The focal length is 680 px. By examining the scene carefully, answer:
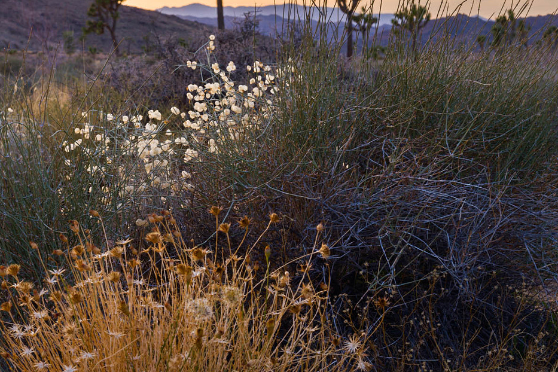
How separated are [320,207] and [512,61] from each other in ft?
6.19

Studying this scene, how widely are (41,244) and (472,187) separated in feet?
8.08

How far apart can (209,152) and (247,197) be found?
0.62m

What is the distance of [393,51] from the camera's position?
4710mm

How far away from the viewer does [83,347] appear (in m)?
2.31

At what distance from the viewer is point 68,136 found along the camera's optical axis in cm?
414

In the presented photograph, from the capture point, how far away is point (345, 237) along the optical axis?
12.9 ft

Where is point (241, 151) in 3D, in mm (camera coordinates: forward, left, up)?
(4253, 233, 212)

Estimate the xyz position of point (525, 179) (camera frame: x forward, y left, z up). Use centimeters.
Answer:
(441, -153, 4)

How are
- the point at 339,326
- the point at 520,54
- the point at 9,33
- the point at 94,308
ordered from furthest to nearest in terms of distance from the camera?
the point at 9,33
the point at 520,54
the point at 339,326
the point at 94,308

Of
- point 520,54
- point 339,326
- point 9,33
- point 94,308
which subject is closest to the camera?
point 94,308

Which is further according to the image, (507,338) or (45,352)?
(507,338)

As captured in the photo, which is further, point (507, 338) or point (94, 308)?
point (507, 338)

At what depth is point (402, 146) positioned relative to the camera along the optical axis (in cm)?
431

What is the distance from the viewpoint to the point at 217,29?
1279 cm

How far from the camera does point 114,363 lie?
2111 mm

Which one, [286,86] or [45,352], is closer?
[45,352]

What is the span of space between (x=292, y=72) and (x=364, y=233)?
126 centimetres

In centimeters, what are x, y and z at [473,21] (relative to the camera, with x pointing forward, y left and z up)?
(524, -142, 120)

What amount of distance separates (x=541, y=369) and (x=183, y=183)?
243 cm

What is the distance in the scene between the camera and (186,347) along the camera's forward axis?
2.18m

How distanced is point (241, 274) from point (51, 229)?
1010 millimetres

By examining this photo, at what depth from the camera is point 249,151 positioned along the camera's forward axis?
4.15 meters
